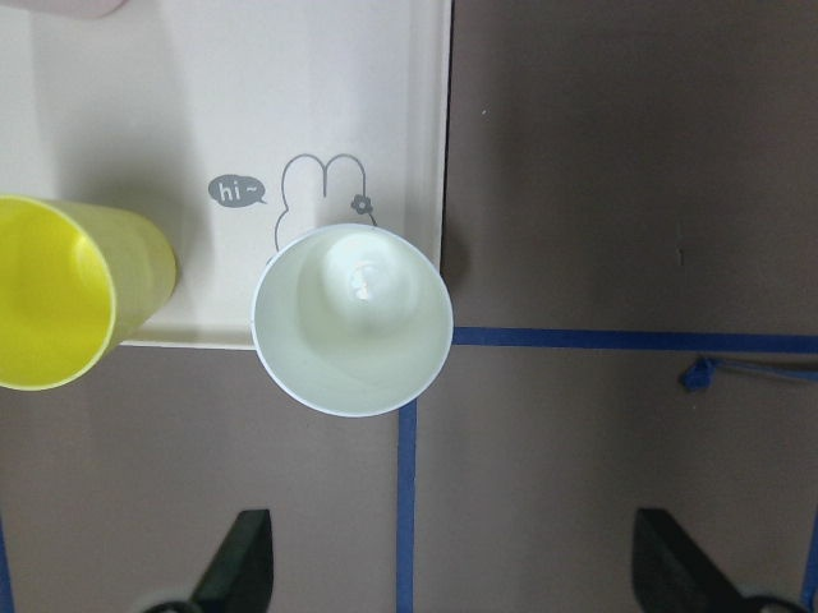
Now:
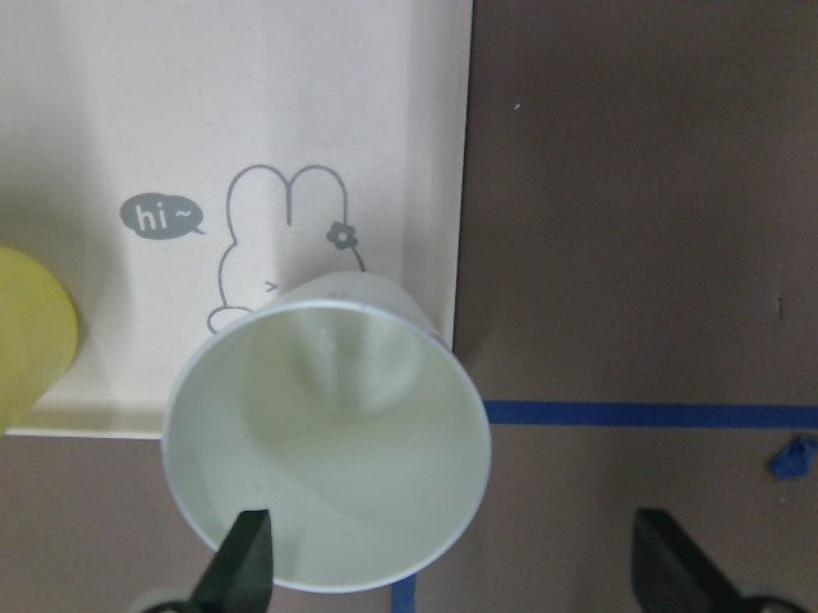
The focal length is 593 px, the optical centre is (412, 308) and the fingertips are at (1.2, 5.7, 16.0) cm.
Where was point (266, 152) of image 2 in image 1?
[309, 145]
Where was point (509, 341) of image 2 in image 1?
[481, 282]
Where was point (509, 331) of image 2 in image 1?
[480, 274]
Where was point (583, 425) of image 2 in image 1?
[538, 346]
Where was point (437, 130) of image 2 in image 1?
[427, 130]
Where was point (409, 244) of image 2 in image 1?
[409, 210]
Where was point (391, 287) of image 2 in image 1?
[396, 237]
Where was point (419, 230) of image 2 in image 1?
[415, 199]
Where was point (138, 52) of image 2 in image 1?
[225, 81]
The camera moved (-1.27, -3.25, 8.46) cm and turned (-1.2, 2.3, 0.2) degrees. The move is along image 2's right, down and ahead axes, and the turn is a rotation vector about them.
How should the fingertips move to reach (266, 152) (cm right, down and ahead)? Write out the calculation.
Match in image 1: (309, 145)
Lens distortion: small
Corrected for the turn = (309, 145) rotated by (1.2, -2.3, -0.2) degrees = (283, 131)
Parallax in y = 131 - 152 = -21 px
Pixels from centre = 131 - 308 = -177 px
Depth = (focal length · move down - pixels from centre · move ahead) / parallax = (593 · (-3.25) - (-177) · 8.46) / (-21) = (-1927.25 - (-1497.42)) / (-21) = -429.83 / (-21) = 20.5 cm
Right of the camera = (x - centre x) · depth / focal length = (266 - 412) · 20.5 / 593 = -5.0 cm
Down from the camera = (y - centre y) · depth / focal length = (152 - 308) · 20.5 / 593 = -5.4 cm
Offset = (right, down, depth) - fingertips = (-5.0, -5.4, 20.5) - (1.2, 5.7, 16.0) = (-6.2, -11.1, 4.5) cm
Is that point where the fingertips would close? no
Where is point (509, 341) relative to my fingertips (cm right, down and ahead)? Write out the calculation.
Match in image 1: (481, 282)
Lens distortion: small
Corrected for the turn = (481, 282) rotated by (1.2, -2.3, -0.2) degrees = (457, 269)
Parallax in y = 269 - 341 = -72 px
Pixels from centre = 269 - 308 = -39 px
Depth = (focal length · move down - pixels from centre · move ahead) / parallax = (593 · (-3.25) - (-39) · 8.46) / (-72) = (-1927.25 - (-329.94)) / (-72) = -1597.31 / (-72) = 22.2 cm
Right of the camera = (x - centre x) · depth / focal length = (509 - 412) · 22.2 / 593 = 3.6 cm
Down from the camera = (y - centre y) · depth / focal length = (341 - 308) · 22.2 / 593 = 1.2 cm
Offset = (right, down, depth) - fingertips = (3.6, 1.2, 22.2) - (1.2, 5.7, 16.0) = (2.4, -4.5, 6.2) cm
Is that point where the fingertips would close? no
